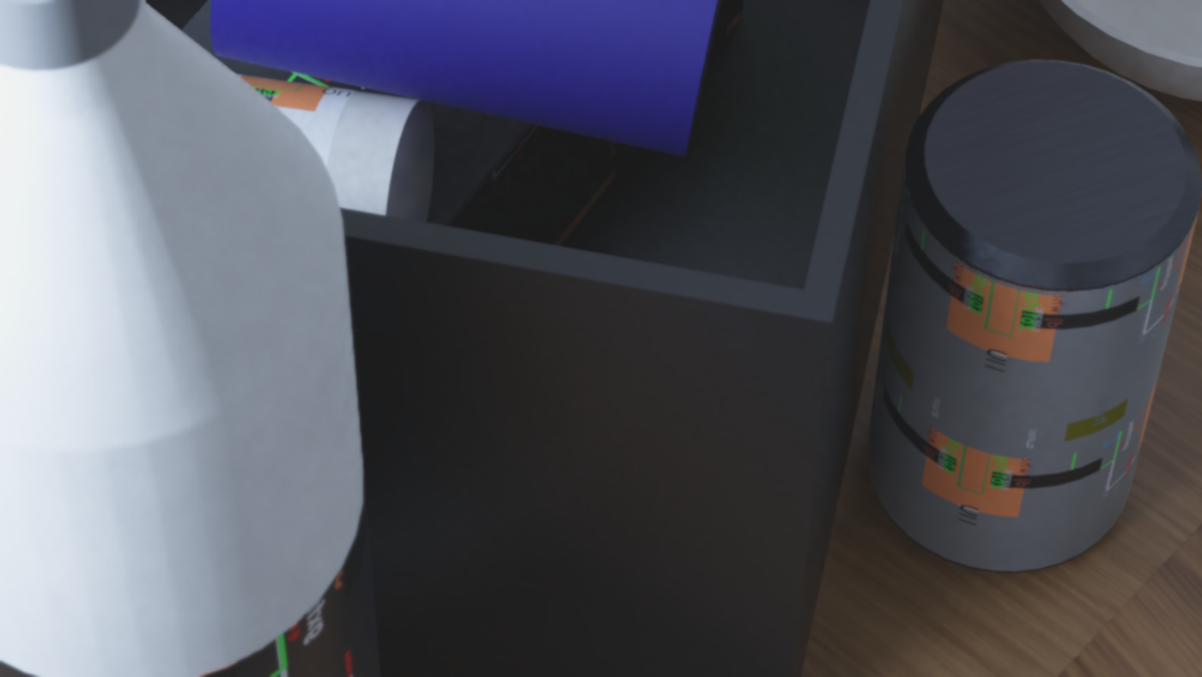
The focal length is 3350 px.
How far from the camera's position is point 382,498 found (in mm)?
740

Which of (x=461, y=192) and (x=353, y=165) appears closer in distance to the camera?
(x=353, y=165)

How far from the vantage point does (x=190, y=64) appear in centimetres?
55.3

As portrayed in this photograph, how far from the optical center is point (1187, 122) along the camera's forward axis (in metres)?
0.91

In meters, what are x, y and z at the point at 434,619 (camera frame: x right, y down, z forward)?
(-0.039, 0.065, 0.776)

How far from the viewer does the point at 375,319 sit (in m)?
0.69

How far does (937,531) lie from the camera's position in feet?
2.66

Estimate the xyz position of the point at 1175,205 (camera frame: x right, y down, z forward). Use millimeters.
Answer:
(126, -29, 734)

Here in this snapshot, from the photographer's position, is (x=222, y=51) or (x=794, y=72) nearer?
(x=222, y=51)

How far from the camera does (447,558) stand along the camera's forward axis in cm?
75.4

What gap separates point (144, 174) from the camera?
54.3 cm

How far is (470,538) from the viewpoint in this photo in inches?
29.33

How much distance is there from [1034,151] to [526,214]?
0.502 feet

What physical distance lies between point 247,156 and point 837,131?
0.36 m

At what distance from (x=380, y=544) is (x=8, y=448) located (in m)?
0.20

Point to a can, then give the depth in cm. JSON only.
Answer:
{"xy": [1028, 311], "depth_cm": 73.3}

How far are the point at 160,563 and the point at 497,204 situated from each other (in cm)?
24.9

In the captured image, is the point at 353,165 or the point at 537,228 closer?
the point at 353,165
